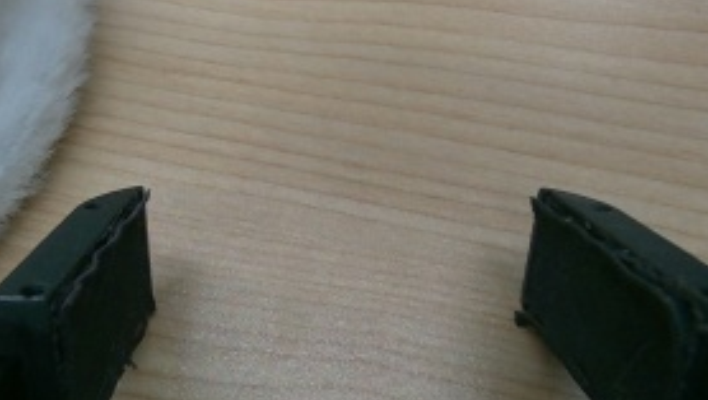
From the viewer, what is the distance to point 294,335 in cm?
10.4

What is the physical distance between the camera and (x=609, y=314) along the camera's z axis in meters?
0.075

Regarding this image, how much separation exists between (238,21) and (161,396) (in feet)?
0.301

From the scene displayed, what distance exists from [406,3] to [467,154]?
47mm

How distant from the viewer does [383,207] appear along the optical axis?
4.65 inches

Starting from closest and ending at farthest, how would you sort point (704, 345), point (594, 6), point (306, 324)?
point (704, 345) < point (306, 324) < point (594, 6)

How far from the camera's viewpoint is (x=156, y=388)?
0.097 meters

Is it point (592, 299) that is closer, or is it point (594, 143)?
point (592, 299)

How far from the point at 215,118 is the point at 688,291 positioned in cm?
9.5

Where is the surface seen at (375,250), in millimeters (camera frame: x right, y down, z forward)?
(4, 10, 114)

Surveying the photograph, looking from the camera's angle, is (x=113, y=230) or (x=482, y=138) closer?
(x=113, y=230)

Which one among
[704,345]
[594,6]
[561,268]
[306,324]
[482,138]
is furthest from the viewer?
[594,6]

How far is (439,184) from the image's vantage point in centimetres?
12.2

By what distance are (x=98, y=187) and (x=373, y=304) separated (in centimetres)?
6.3

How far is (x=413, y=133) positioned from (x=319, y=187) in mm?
26

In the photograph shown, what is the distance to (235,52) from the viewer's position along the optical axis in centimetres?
13.5

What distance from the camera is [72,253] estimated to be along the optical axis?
0.216 feet

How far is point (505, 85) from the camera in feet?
0.451

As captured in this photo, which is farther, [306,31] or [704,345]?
[306,31]

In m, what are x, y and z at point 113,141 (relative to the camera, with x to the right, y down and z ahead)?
(-0.054, -0.013, 0.119)

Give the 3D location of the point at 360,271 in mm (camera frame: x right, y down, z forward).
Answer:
(1, 14, 111)

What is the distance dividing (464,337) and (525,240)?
25mm

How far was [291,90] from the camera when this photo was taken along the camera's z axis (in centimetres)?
13.1
